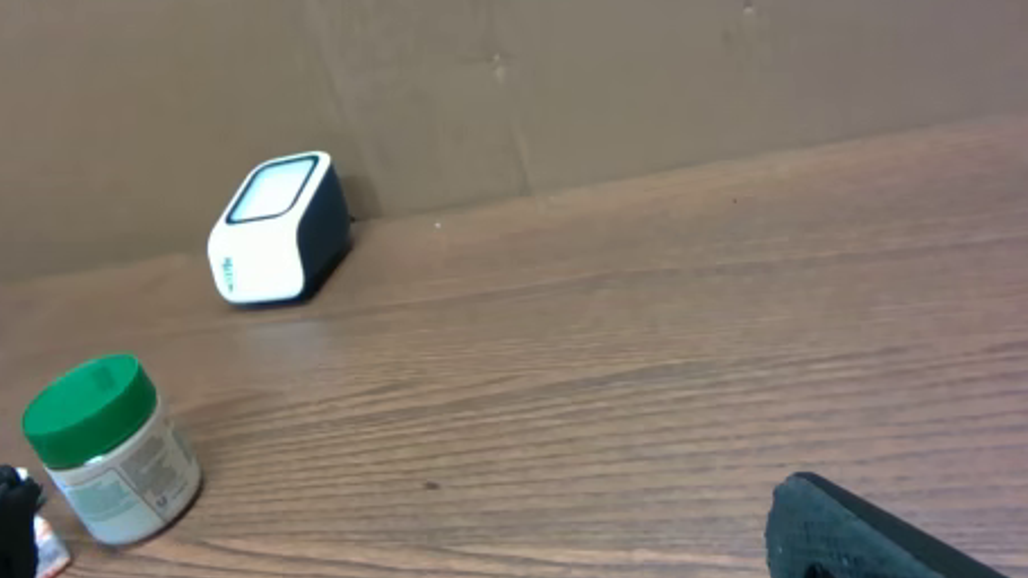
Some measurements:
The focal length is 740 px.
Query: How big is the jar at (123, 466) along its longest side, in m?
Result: 0.099m
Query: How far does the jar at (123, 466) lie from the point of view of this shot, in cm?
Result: 37.5cm
